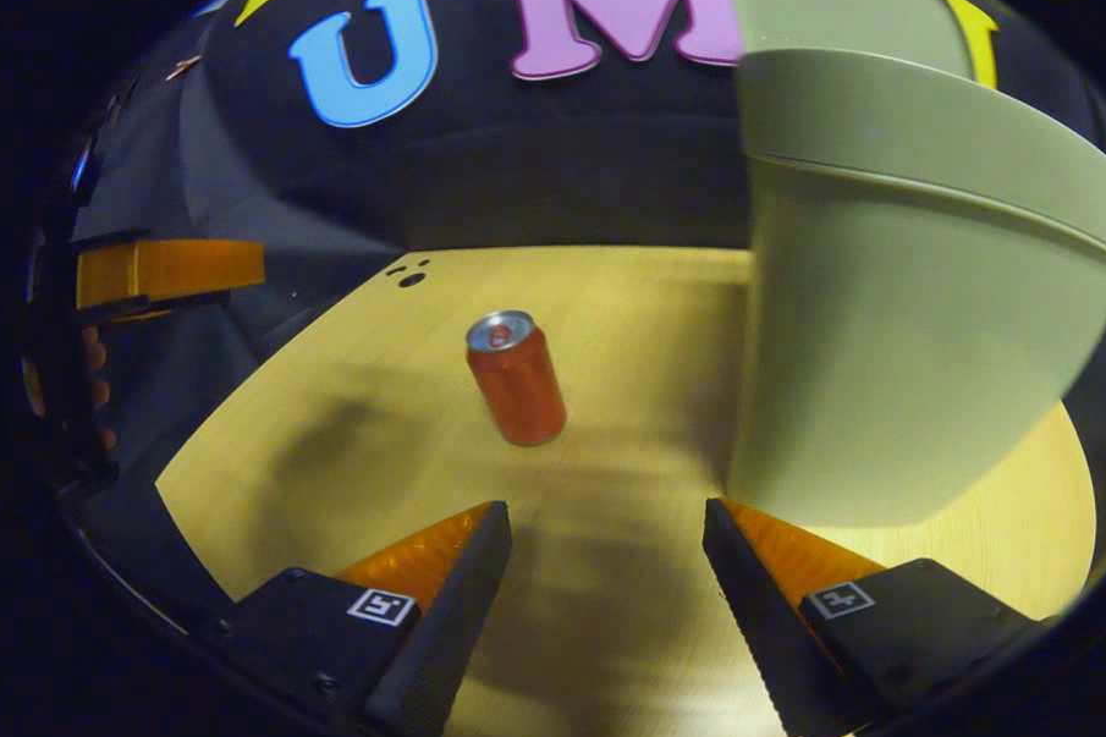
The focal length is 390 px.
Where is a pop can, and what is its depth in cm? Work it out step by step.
Position in the image: (515, 380)
Opposite edges: (480, 389), (554, 367)
Apparent size = sqrt((554 - 480)**2 + (389 - 367)**2) = 77 px
Real size ~ 6.0 cm
Distance from the camera = focal length * real size / apparent size = 390 * 6.0 / 77 = 30.4 cm
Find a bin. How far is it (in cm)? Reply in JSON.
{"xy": [906, 322], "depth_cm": 10.4}
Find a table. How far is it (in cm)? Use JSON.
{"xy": [331, 432], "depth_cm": 35.6}
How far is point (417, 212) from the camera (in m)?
0.624
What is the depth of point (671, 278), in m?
0.526
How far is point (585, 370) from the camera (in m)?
0.392
